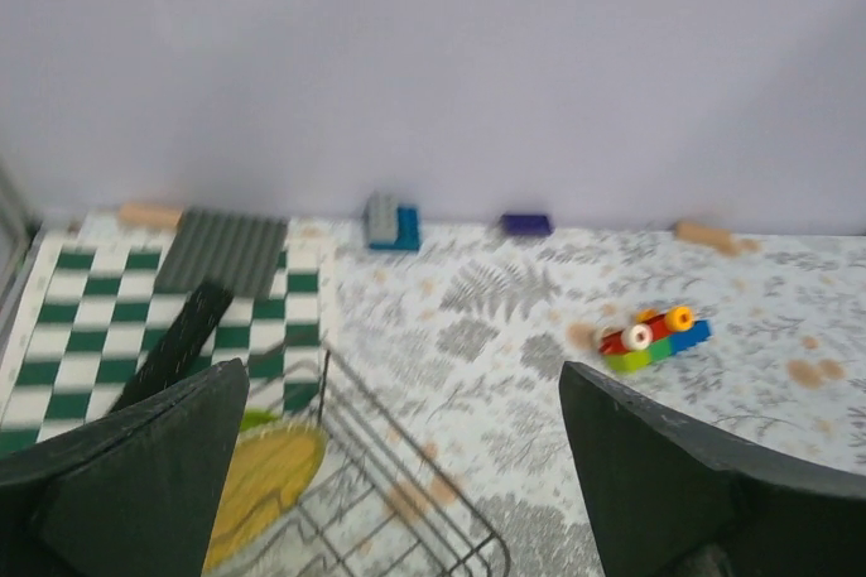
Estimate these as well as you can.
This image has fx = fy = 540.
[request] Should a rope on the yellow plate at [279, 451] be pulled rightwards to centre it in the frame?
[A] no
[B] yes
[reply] [B] yes
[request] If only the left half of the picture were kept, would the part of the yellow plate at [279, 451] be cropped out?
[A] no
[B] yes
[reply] [A] no
